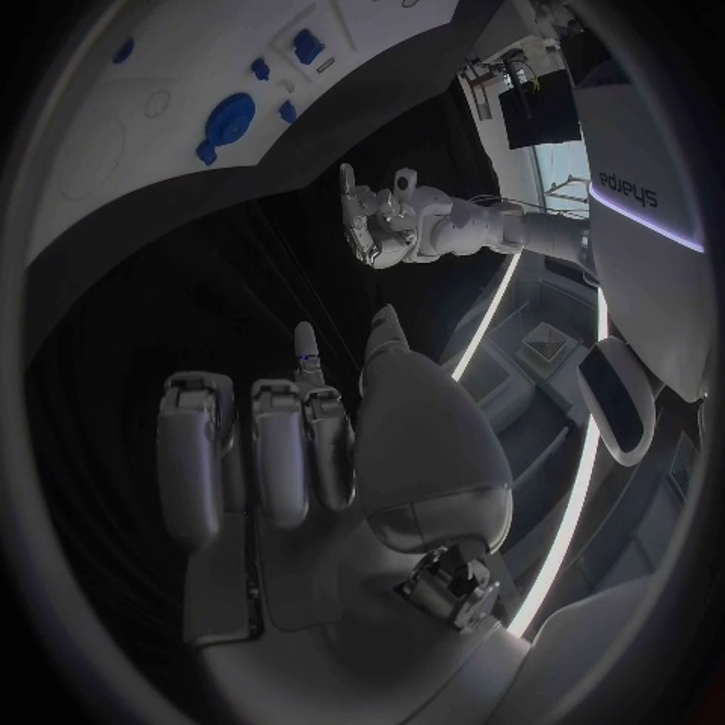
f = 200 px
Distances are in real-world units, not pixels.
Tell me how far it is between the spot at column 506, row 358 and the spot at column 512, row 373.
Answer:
My estimate is 0.23 m.
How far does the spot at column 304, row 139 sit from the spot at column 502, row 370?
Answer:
It comes to 3.04 m.
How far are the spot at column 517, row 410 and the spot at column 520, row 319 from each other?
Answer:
Roughly 1.27 m.
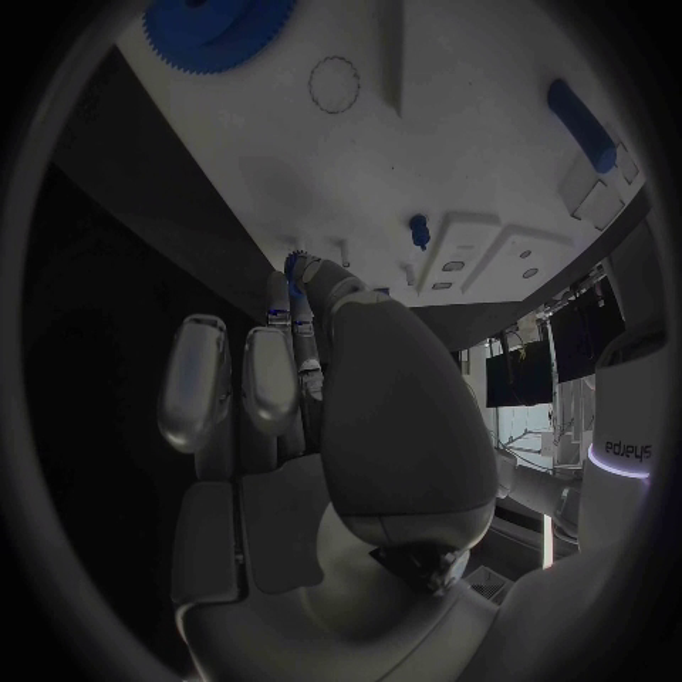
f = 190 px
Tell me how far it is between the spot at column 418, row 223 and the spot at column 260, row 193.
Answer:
My estimate is 0.12 m.
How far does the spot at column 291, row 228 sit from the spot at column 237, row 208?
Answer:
It comes to 0.04 m.
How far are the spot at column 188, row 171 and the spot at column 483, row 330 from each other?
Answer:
Roughly 0.57 m.
